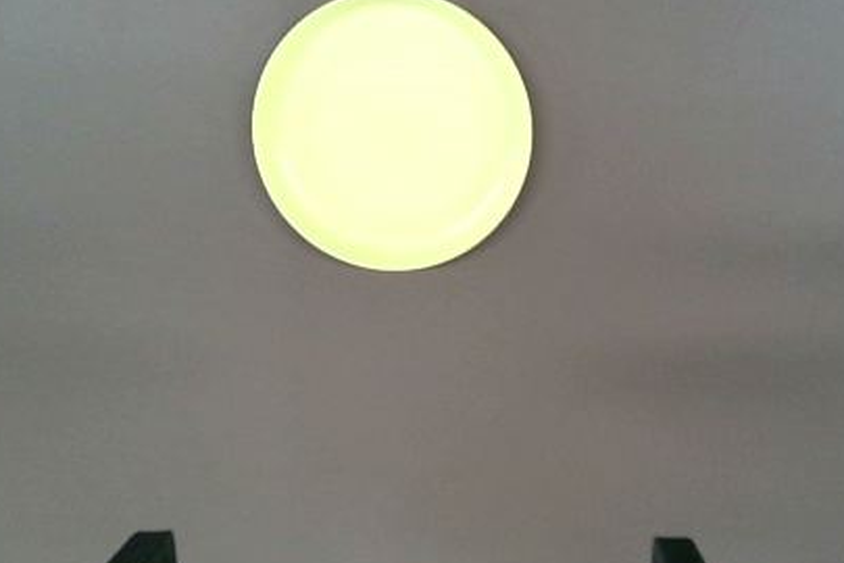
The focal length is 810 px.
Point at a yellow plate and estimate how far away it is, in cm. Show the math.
Location: (390, 130)
Endpoints: (253, 130), (532, 130)
Span in pixels = 532 - 253 = 279 px
Physical span ≈ 18.5 cm
Distance from the camera = focal length × physical span / span in pixels = 810 × 18.5 / 279 = 53.7 cm
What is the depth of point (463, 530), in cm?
61.9
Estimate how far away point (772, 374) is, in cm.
58.9
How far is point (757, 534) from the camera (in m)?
0.62
